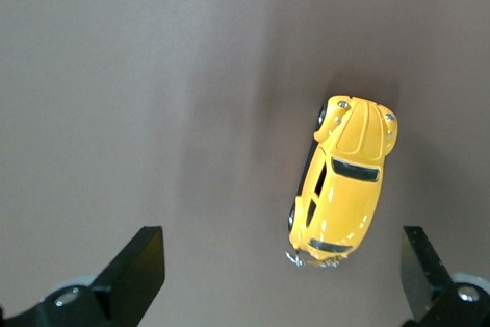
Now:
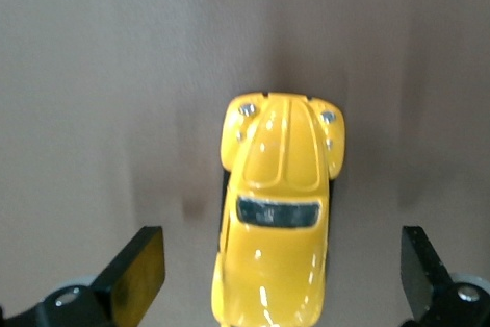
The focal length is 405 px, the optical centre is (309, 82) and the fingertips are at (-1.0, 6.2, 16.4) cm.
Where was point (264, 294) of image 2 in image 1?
[340, 218]
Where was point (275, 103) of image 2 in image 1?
[359, 103]
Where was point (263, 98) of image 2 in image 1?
[350, 99]
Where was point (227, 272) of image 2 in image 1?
[317, 202]
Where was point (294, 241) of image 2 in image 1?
[362, 187]
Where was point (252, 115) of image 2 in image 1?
[346, 108]
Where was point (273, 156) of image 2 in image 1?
[356, 136]
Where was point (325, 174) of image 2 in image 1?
[384, 152]
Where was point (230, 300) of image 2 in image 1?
[316, 220]
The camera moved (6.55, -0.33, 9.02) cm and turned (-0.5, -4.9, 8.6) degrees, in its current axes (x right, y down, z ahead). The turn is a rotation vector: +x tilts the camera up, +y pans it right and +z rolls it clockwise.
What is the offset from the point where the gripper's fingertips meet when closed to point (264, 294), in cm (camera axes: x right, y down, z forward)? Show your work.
Same point in image 1: (340, 218)
Lens distortion: small
With the camera's turn undone = (340, 218) rotated by (0.5, 4.9, -8.6) degrees = (395, 207)
Disparity in x = 395 - 264 = 131 px
Pixels from centre = 395 - 309 = 86 px
Depth = (focal length * move right - pixels from centre * move ahead) / disparity = (405 * 6.55 - 86 * 9.02) / 131 = (2652.75 - 775.72) / 131 = 1877.03 / 131 = 14.3 cm
Right of the camera = (x - centre x) * depth / focal length = (264 - 309) * 14.3 / 405 = -1.6 cm
Down from the camera = (y - centre y) * depth / focal length = (294 - 82) * 14.3 / 405 = 7.5 cm
From the fingertips = (right, down, depth) - fingertips = (-1.6, 7.5, 14.3) - (-1.0, 6.2, 16.4) = (-0.6, 1.3, -2.1) cm
Between the fingers? maybe
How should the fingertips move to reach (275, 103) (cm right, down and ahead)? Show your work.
Same point in image 1: (359, 103)
Lens distortion: small
With the camera's turn undone = (359, 103) rotated by (0.5, 4.9, -8.6) degrees = (397, 89)
Disparity in x = 397 - 275 = 122 px
Pixels from centre = 397 - 309 = 88 px
Depth = (focal length * move right - pixels from centre * move ahead) / disparity = (405 * 6.55 - 88 * 9.02) / 122 = (2652.75 - 793.76) / 122 = 1858.99 / 122 = 15.2 cm
Right of the camera = (x - centre x) * depth / focal length = (275 - 309) * 15.2 / 405 = -1.3 cm
Down from the camera = (y - centre y) * depth / focal length = (103 - 82) * 15.2 / 405 = 0.8 cm
From the fingertips = (right, down, depth) - fingertips = (-1.3, 0.8, 15.2) - (-1.0, 6.2, 16.4) = (-0.3, -5.4, -1.2) cm
Between the fingers? no
